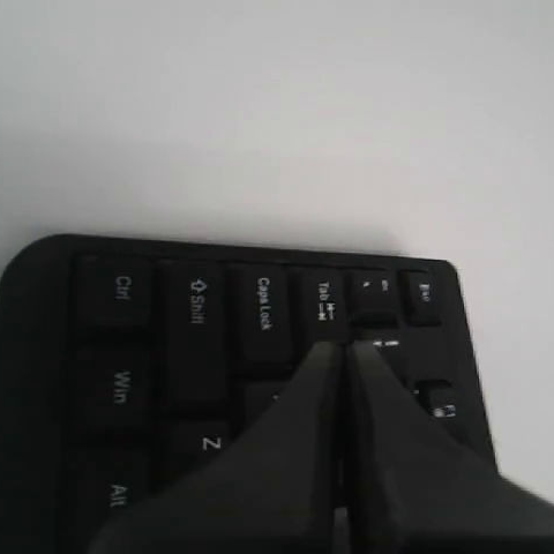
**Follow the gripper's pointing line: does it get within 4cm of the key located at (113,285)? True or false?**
False.

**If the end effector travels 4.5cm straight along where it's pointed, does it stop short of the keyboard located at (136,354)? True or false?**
False.

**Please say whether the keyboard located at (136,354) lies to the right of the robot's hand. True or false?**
False.

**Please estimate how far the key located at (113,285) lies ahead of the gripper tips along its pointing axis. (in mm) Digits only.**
33

